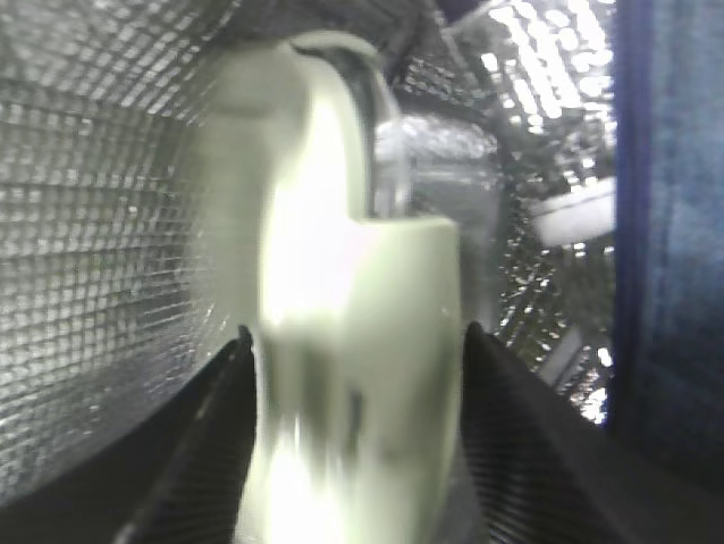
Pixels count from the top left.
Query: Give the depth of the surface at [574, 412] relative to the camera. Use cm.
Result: 8.7
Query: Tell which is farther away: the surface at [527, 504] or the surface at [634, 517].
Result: surface at [527, 504]
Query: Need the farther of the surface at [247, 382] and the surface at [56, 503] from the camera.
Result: surface at [247, 382]
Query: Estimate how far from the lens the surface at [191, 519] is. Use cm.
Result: 7.7
